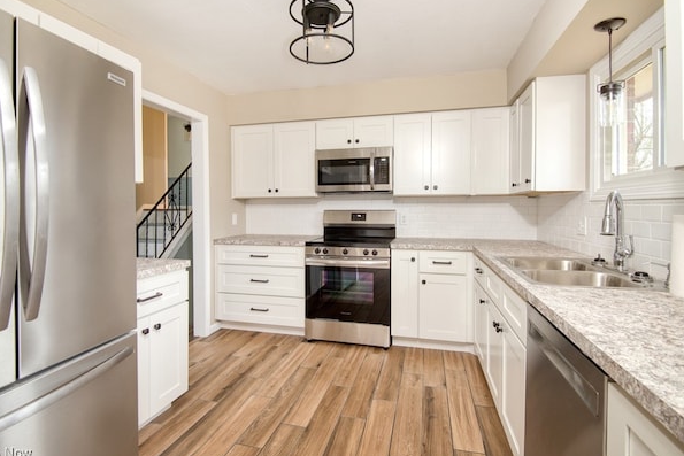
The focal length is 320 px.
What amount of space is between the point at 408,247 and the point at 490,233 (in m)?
1.01

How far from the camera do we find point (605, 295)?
121 cm

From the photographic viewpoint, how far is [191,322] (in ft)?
12.0

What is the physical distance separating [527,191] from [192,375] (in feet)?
9.49

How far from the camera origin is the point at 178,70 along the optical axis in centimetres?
276

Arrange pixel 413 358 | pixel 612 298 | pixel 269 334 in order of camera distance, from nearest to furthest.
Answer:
pixel 612 298 → pixel 413 358 → pixel 269 334

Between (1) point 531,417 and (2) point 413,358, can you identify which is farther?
(2) point 413,358

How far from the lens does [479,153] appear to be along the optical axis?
9.75 feet

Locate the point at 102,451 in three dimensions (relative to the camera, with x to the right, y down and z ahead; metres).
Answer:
(-0.89, 0.83, 1.18)

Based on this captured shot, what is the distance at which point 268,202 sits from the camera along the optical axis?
12.5 ft

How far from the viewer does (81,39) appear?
5.23 ft

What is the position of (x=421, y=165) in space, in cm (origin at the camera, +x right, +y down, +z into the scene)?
(77, -60, 308)

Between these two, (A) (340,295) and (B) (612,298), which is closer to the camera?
(B) (612,298)

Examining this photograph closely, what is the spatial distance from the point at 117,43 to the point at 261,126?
146 cm

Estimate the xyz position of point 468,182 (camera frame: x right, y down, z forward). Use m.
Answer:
(1.19, -0.44, 3.02)

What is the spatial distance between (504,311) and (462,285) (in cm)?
103

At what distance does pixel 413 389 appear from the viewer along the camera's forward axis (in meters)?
2.22

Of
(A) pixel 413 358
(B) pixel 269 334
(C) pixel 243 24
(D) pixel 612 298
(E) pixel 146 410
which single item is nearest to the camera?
(D) pixel 612 298

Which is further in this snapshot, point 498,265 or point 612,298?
point 498,265

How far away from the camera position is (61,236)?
3.33 ft

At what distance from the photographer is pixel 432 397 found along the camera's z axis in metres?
2.13

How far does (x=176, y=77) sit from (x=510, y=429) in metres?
3.44

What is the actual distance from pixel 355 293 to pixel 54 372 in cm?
219
